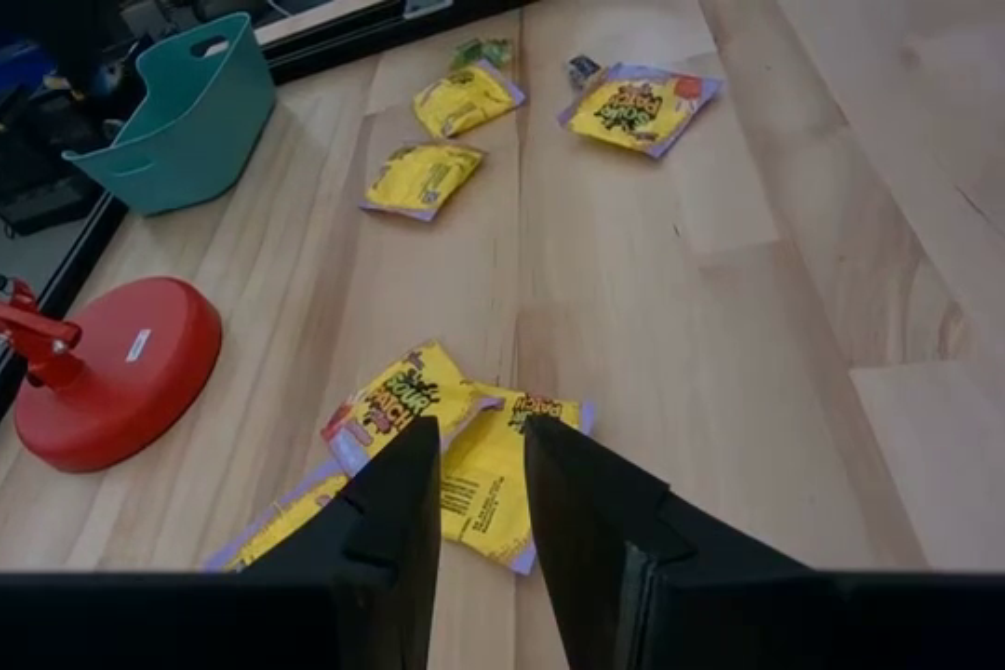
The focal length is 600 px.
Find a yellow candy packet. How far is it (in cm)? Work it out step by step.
Position in the image: (475, 93)
Opposite edges: (420, 119), (504, 80)
Span in pixels = √((504 - 420)² + (119 - 80)²) = 93 px
True span ≈ 7.3 cm
Distance = focal length × true span / span in pixels = 600 × 7.3 / 93 = 47.1 cm
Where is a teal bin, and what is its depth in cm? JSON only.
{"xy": [168, 166], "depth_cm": 50.1}
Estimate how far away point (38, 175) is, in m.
2.574
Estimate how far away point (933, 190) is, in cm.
28.5
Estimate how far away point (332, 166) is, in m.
0.497
